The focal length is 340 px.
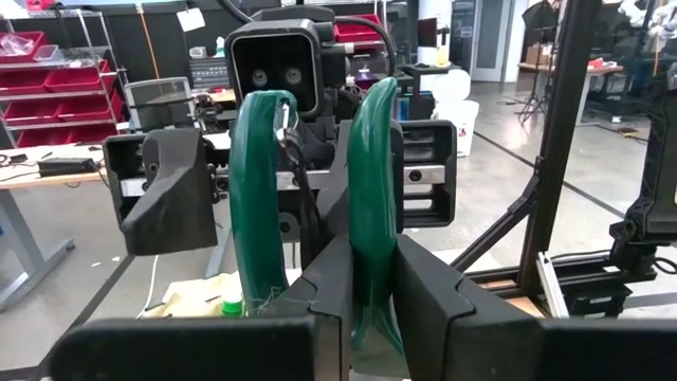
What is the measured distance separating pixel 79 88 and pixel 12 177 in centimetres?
231.2

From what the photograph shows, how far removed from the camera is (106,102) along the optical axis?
3564mm

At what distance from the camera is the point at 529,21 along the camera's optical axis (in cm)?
464.2

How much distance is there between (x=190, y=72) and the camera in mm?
3864

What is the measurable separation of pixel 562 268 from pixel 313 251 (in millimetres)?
804

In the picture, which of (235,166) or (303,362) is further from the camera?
(235,166)

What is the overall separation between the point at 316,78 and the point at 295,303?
0.482 ft

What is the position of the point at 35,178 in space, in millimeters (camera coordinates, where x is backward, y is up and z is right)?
(-1698, 76, -1535)

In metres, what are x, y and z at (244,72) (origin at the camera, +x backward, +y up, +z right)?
(-0.184, 0.065, -0.052)

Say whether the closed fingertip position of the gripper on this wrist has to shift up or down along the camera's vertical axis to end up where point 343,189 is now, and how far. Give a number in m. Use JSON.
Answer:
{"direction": "up", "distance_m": 0.020}

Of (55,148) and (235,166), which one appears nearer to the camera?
(235,166)

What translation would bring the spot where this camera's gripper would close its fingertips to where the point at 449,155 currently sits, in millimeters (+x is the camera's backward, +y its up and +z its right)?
(-73, 40, 47)

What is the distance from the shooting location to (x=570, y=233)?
2404 mm

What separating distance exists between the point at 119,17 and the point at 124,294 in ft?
10.51

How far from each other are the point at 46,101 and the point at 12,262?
1974 mm

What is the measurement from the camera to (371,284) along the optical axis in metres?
0.09

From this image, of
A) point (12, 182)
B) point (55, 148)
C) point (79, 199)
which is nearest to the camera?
point (12, 182)

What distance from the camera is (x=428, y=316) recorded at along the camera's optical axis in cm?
6.8

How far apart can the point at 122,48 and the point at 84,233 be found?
219.2cm

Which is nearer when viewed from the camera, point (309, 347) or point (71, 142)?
point (309, 347)

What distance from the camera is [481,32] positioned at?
5459mm

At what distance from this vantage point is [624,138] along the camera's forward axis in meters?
4.16

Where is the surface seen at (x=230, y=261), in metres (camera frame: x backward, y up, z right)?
(-2.372, -0.474, -0.773)

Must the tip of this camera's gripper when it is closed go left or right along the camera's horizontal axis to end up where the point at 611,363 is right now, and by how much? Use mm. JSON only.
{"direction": "right", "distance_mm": 19}

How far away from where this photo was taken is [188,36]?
3.85 m

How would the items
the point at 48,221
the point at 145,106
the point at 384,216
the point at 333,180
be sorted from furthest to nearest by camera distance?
the point at 48,221 > the point at 145,106 > the point at 333,180 > the point at 384,216

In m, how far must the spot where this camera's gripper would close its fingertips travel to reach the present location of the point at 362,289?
0.02
